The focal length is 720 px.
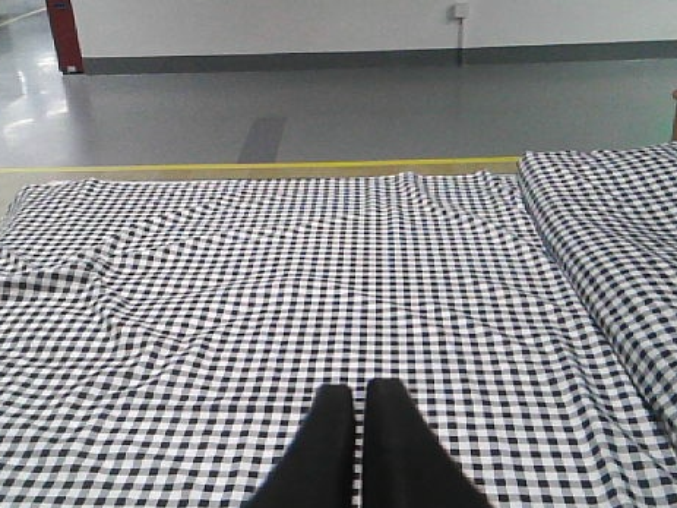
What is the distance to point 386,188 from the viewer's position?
1.442 metres

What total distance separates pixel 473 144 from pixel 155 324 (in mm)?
2424

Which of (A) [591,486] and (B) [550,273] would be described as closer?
(A) [591,486]

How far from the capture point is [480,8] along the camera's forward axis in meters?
4.434

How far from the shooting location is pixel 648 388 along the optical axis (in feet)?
2.603

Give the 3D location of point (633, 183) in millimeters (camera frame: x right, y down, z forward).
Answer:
(502, -119, 1222)

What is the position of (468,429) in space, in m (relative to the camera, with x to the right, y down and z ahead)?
(0.142, 0.192, 0.790)

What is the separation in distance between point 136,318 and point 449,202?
615 millimetres

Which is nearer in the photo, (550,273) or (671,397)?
(671,397)

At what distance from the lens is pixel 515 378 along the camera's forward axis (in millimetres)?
864

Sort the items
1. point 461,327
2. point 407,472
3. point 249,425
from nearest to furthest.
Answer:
point 407,472 < point 249,425 < point 461,327

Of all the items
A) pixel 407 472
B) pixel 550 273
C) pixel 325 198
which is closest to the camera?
pixel 407 472

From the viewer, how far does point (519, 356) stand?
904mm

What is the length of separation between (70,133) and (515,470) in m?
3.428

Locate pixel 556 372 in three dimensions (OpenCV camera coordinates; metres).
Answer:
(0.262, 0.143, 0.868)

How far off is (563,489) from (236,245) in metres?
0.708

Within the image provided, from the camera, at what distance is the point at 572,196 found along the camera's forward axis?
1.213 metres

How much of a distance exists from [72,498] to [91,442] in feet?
0.268

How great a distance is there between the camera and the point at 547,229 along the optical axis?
1.173m

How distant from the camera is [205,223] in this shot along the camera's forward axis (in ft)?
4.339

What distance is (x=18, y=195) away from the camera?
150.5cm

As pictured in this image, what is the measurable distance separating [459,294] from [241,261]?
0.361 m
